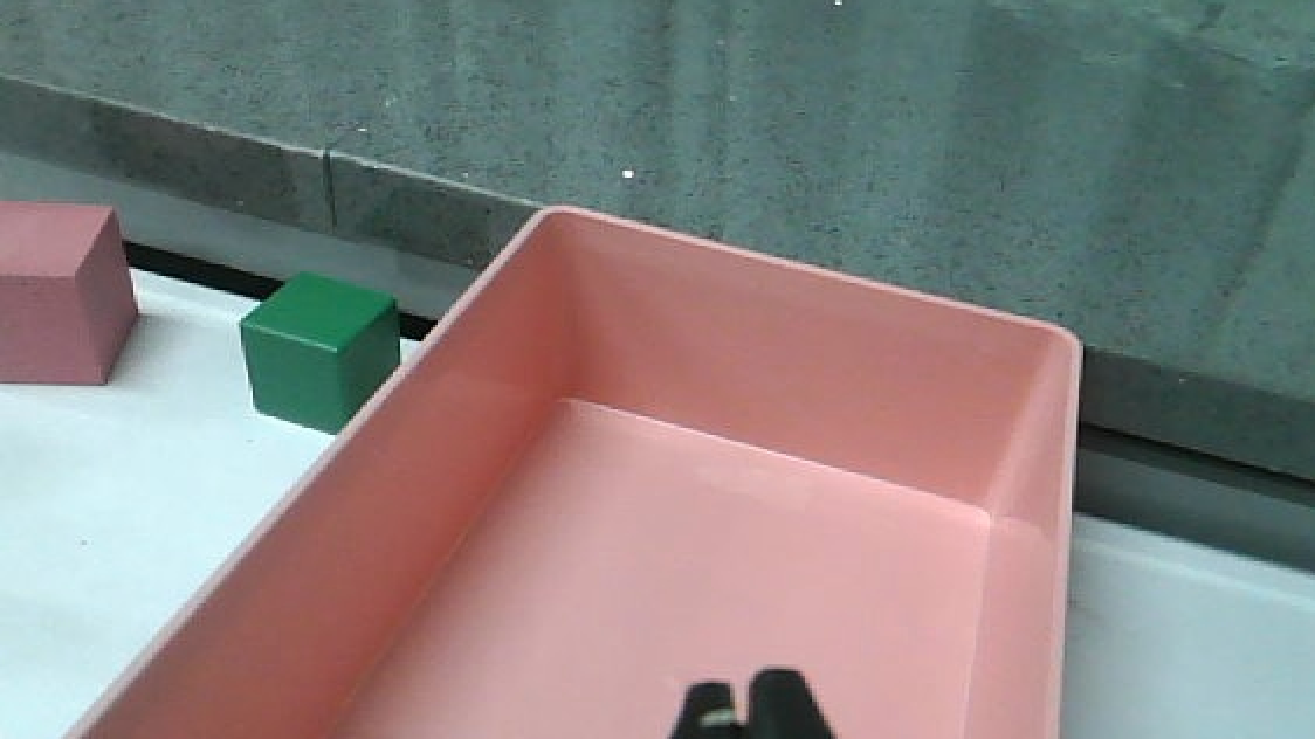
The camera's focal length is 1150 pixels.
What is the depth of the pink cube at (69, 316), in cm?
53.0
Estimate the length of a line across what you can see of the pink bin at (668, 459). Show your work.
Physical span ≈ 25.2 cm
Edge pixels: (188, 605), (1057, 654)
Span in pixels = √((1057 − 188)² + (654 − 605)²) = 870 px
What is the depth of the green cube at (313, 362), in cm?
52.8
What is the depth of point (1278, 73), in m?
0.80
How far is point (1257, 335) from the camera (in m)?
0.52
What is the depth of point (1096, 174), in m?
0.63
